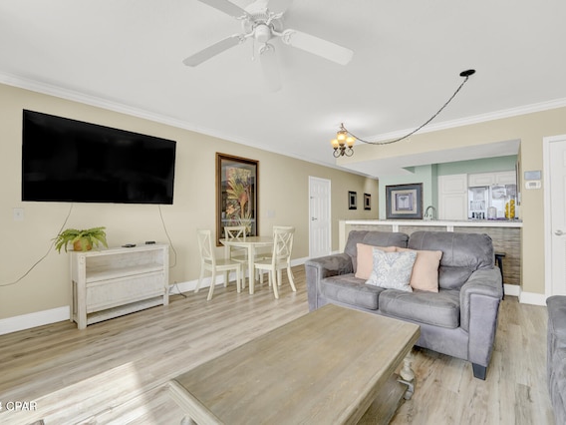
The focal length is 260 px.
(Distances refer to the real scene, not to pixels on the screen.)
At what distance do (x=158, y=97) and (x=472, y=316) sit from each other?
3.62 meters

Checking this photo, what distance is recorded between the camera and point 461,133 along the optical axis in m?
3.81

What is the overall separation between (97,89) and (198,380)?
10.2ft

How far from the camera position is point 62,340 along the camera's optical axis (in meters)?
2.42

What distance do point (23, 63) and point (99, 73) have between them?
1.90ft

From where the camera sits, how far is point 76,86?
9.10ft

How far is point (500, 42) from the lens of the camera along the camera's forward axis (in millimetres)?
2062

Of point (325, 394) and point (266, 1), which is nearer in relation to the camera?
point (325, 394)

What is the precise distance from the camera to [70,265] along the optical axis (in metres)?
2.88

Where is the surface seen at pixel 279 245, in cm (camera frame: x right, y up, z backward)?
(-5, -52, -414)

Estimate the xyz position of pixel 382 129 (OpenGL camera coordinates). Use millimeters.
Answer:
(1576, 1320, -4187)

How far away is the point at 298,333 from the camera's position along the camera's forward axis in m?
1.56

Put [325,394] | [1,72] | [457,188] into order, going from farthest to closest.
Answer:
[457,188]
[1,72]
[325,394]

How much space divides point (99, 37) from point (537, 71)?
3.83 m

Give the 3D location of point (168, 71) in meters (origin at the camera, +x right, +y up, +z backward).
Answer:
(-1.07, 1.33, -2.50)

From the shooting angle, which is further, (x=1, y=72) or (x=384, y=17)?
(x=1, y=72)

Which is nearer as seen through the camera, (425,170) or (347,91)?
(347,91)

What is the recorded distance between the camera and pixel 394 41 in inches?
80.5

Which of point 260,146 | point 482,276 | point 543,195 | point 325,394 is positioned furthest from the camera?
point 260,146

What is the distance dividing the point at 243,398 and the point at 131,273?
98.7 inches

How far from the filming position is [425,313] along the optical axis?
197cm

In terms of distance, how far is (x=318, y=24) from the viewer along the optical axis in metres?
1.89

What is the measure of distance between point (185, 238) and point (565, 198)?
4.89 m
